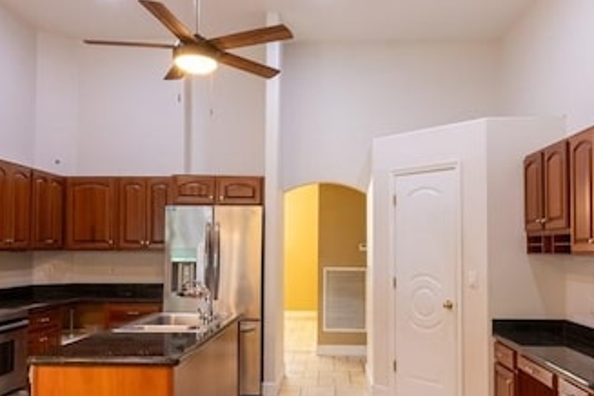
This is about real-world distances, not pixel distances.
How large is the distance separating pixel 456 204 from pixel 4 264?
428 cm

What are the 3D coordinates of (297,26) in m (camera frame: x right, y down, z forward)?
(0.00, -1.77, 5.65)

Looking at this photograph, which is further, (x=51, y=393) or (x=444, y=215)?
(x=444, y=215)

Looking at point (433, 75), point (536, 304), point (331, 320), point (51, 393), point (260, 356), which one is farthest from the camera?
point (331, 320)

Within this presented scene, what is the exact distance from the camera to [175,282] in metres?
5.13

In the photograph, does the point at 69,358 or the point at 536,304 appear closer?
the point at 69,358

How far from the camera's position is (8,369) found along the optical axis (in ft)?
12.9

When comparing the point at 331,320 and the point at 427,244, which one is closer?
the point at 427,244

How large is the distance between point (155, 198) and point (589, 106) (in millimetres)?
4036

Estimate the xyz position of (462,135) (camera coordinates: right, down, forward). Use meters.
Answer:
(1.40, -0.52, 4.52)

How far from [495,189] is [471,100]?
1.96 metres

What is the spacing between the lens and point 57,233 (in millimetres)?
5460

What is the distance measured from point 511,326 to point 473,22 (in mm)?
3127

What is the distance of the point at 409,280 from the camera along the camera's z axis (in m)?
4.83

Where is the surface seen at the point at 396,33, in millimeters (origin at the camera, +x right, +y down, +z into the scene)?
(1069, -1737, 5792)

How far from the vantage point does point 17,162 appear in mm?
5357

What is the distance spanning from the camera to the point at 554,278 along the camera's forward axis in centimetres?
419

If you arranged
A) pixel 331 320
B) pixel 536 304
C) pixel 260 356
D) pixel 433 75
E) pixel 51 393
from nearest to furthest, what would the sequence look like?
pixel 51 393 < pixel 536 304 < pixel 260 356 < pixel 433 75 < pixel 331 320

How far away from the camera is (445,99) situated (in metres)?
5.97

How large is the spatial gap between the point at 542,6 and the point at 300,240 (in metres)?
6.67

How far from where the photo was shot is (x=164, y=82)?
6.04m

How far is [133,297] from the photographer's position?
558cm

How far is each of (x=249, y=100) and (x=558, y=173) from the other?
3.38 meters
